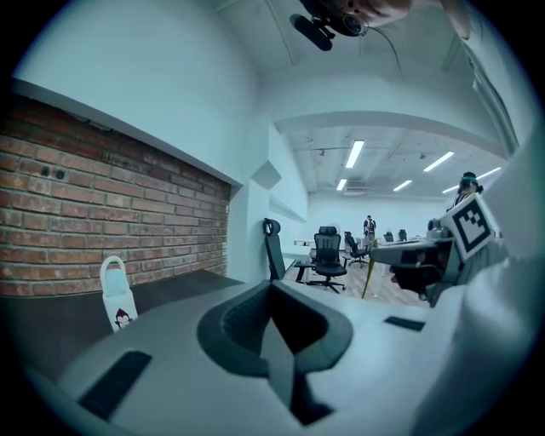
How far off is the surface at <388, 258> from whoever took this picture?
about 14.8 centimetres
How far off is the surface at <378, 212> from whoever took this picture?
about 419.3 centimetres
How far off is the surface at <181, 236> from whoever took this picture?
about 65.9 centimetres
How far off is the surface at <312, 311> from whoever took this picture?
about 6.2 centimetres
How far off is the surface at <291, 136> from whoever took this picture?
about 251.1 centimetres
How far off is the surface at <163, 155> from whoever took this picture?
about 52.0 centimetres
